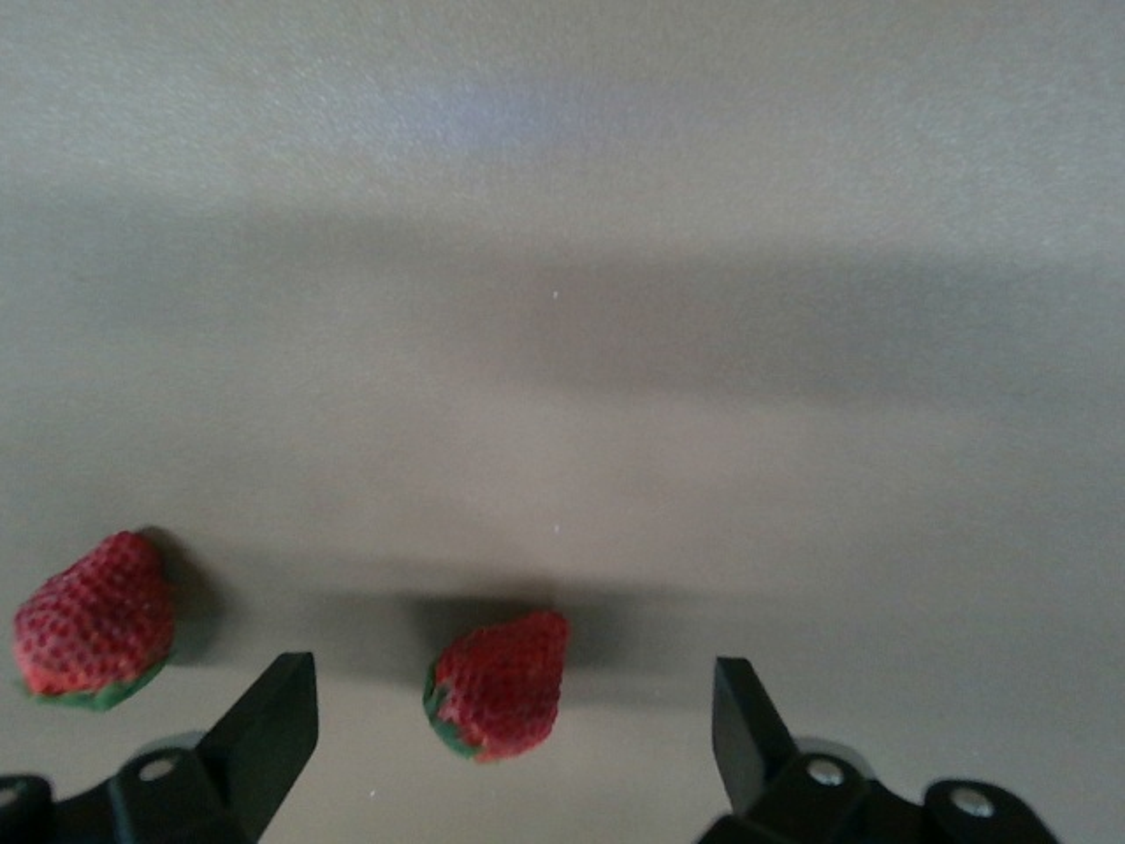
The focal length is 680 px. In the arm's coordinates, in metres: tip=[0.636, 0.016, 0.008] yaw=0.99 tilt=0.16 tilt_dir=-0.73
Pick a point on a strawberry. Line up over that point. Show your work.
Strawberry: pixel (501, 683)
Spot straight below the gripper: (522, 672)
Gap right in the picture ≈ -0.004 m
Gap up in the picture ≈ 0.004 m
Picture right, in the arm's axes = (cos(yaw), sin(yaw)) = (cos(0.99), sin(0.99)) = (0.549, 0.836)
Picture up, in the arm's axes = (-sin(yaw), cos(yaw)) = (-0.836, 0.549)
Move = gap right × picture right + gap up × picture up = -0.004 × (0.549, 0.836) + 0.004 × (-0.836, 0.549) = (-0.006, -0.001) m
Target = tip + move = (0.636, 0.016) + (-0.006, -0.001) = (0.630, 0.015) m
Length of the move = √((-0.006)² + (-0.001)²) = 0.006 m
Lined up before the move (within 0.02 m)? 0.006 < 0.02, so yes
